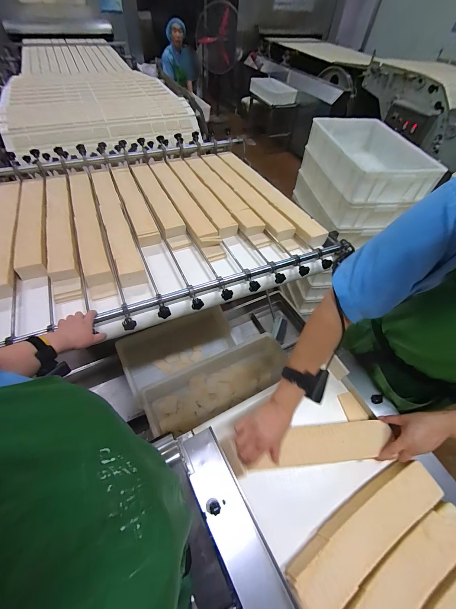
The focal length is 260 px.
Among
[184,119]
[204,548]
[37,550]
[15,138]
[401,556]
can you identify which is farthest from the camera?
[184,119]

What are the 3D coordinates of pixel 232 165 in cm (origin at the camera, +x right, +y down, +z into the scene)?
(1.8, -66.1, 127.7)

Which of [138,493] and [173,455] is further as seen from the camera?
[173,455]

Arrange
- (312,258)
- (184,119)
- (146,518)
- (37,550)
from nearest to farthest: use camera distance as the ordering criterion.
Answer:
(37,550) < (146,518) < (312,258) < (184,119)

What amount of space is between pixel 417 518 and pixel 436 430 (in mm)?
176

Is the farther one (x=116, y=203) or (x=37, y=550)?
(x=116, y=203)

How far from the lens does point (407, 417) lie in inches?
22.74

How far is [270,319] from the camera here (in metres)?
1.98

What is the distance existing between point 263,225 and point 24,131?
57.12 inches

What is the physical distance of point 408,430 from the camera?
1.827ft

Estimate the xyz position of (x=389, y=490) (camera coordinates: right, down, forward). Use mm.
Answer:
(329, 380, 529)

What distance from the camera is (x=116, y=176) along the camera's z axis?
118.4 cm

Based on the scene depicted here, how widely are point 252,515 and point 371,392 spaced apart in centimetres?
43.8

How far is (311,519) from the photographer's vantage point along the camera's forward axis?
57.3cm

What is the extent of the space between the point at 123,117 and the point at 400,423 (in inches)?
82.63

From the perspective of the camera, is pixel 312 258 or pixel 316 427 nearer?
pixel 316 427

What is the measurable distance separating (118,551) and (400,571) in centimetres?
57.1

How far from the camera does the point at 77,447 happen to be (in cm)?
25.2

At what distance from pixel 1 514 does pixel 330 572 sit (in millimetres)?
565

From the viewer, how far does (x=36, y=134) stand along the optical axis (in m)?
1.45

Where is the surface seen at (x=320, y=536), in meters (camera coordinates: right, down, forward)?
(0.182, 0.460, 0.503)

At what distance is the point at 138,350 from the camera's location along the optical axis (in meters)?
1.60

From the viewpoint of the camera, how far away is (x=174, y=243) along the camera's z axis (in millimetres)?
974
